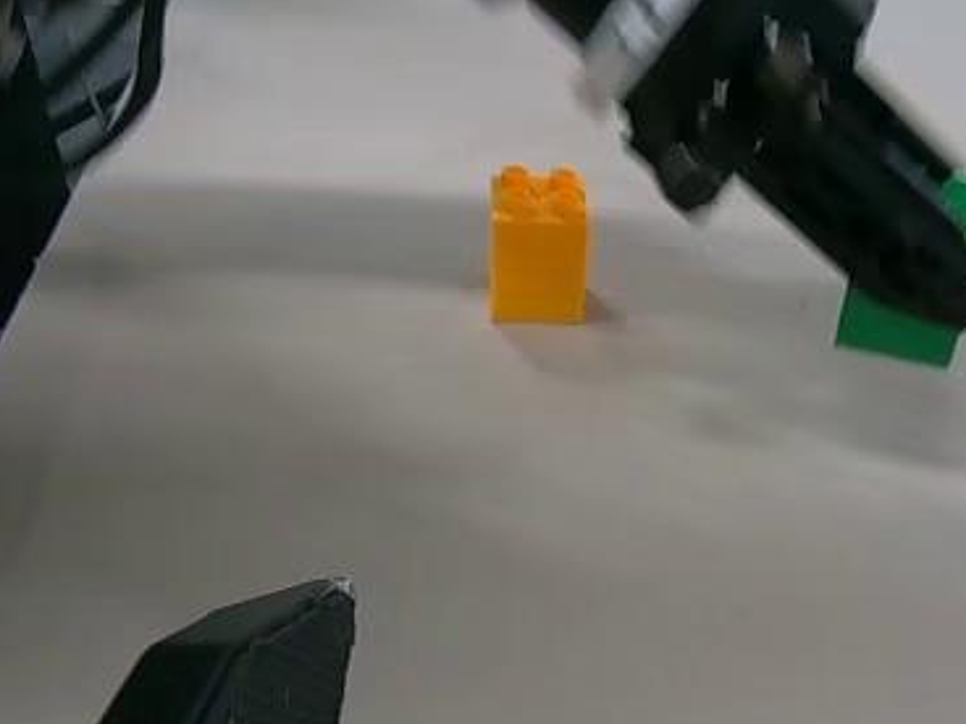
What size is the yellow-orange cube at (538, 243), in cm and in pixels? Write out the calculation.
Actual size ≈ 4.4 cm
Edges: (536, 322), (540, 178)
Apparent size = √((540 - 536)² + (322 - 178)²) = 144 px
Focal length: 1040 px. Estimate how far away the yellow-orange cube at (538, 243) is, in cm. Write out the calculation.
Distance from the camera = focal length × actual size / apparent size = 1040 × 4.4 / 144 = 31.8 cm
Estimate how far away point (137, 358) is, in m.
0.297
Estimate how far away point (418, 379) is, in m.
0.305
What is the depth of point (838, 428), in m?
0.311
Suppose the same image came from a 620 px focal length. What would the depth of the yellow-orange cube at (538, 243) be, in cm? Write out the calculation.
Distance from the camera = focal length × actual size / apparent size = 620 × 4.4 / 144 = 18.9 cm
